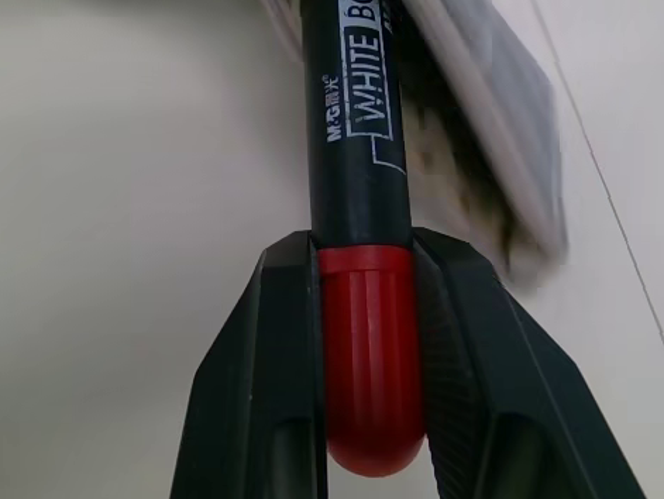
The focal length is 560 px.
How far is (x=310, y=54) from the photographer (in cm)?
10.3

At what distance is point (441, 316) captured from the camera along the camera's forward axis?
0.075 metres

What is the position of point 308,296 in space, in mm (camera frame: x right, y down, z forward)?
(-3, 6, 74)

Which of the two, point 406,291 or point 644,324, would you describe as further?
point 644,324

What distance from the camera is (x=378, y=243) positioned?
3.47 inches

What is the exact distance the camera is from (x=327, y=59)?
100 mm

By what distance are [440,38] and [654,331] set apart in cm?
17.0

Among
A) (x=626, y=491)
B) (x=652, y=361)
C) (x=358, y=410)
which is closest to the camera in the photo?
(x=626, y=491)

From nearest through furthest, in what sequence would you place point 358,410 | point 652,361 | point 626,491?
point 626,491, point 358,410, point 652,361

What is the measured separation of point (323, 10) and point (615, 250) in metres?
0.172

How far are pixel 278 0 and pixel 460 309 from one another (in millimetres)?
76

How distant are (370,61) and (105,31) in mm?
79

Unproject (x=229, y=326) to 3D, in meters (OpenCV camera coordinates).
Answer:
(-0.013, 0.010, 0.071)

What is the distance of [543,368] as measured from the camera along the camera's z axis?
0.215ft

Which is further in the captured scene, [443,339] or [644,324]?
[644,324]

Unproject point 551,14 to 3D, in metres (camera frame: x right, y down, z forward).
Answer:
(0.100, -0.107, 0.252)

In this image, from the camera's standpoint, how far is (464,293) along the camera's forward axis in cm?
7.4

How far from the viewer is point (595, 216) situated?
22.4 cm

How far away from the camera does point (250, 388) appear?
6.4cm

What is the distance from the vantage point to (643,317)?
0.221 m

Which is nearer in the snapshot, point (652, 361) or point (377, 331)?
point (377, 331)

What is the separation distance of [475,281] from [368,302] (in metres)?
0.016
